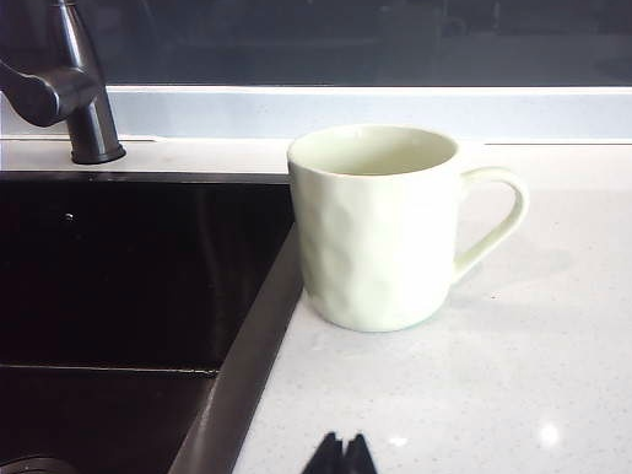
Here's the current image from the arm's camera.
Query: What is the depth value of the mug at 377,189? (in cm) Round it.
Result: 26 centimeters
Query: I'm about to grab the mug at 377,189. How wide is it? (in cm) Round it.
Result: 12 centimeters
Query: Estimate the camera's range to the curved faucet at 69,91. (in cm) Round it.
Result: 49 centimeters
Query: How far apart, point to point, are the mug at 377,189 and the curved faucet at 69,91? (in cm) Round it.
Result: 38 centimeters
